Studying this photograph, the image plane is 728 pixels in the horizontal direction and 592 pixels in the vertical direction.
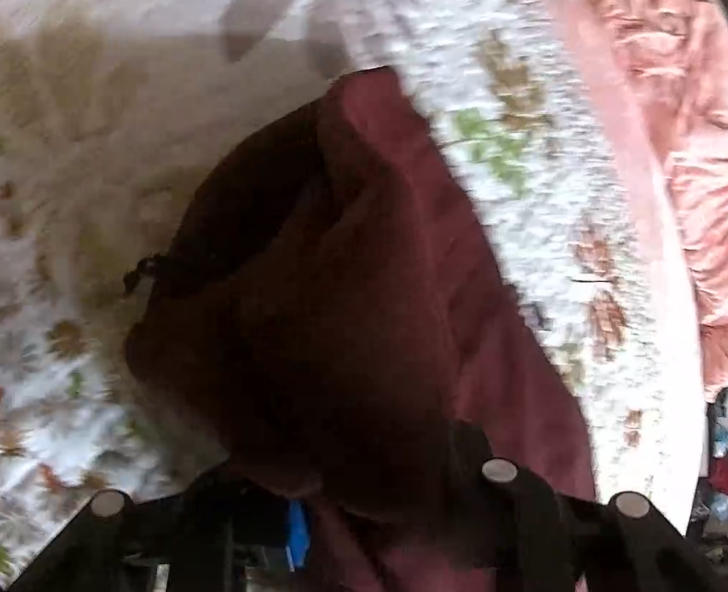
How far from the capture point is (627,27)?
0.849 meters

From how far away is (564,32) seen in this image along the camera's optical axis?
0.545 m

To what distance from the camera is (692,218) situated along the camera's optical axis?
3.442 ft

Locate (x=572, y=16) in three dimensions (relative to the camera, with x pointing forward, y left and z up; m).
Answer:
(0.664, -0.405, 0.541)

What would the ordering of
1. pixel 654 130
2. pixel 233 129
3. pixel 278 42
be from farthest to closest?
1. pixel 654 130
2. pixel 278 42
3. pixel 233 129

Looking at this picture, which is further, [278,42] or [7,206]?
[278,42]

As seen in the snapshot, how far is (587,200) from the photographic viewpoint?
42.6 cm

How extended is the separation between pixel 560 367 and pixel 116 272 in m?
0.314

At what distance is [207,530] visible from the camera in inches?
2.60

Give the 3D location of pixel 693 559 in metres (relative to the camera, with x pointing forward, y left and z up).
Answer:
(0.049, -0.055, -0.045)

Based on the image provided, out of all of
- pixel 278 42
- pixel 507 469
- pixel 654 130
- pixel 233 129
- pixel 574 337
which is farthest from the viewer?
pixel 654 130

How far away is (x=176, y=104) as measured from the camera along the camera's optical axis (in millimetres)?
140

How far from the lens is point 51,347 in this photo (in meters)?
0.099

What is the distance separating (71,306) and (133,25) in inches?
4.35

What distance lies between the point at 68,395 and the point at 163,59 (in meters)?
0.122

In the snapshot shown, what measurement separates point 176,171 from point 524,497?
0.139 metres

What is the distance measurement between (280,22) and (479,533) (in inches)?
8.42

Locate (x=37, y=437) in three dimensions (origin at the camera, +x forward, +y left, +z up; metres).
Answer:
(0.089, 0.086, -0.038)

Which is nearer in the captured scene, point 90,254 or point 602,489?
point 90,254

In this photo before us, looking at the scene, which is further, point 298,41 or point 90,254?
point 298,41

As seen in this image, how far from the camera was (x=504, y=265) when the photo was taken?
27.9 cm

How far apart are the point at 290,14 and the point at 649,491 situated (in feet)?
2.443

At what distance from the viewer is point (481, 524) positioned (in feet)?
0.233
